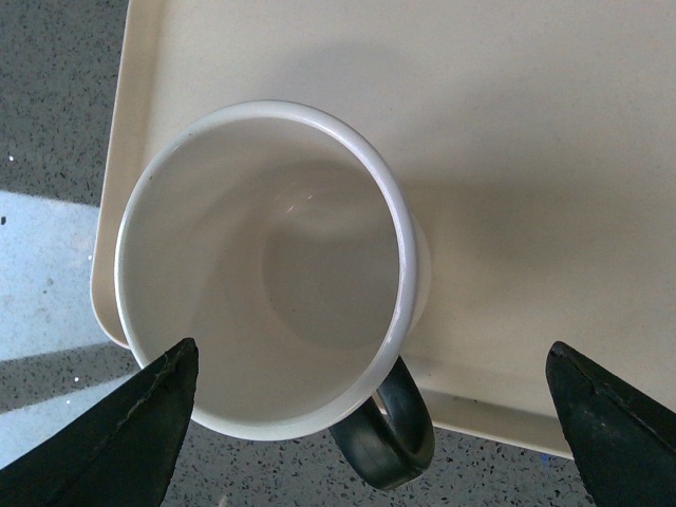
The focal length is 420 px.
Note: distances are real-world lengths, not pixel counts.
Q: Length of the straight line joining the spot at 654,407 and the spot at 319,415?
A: About 7.1 centimeters.
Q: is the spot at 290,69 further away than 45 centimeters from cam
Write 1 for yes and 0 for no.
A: 0
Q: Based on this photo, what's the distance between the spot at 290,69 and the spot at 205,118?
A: About 11.0 centimeters.
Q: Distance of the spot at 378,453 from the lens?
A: About 11.4 centimeters.
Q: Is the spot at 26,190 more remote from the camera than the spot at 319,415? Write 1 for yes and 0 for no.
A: 1
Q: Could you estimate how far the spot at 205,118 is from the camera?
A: About 12.1 centimeters.
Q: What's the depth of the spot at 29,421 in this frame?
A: About 25.2 centimeters.
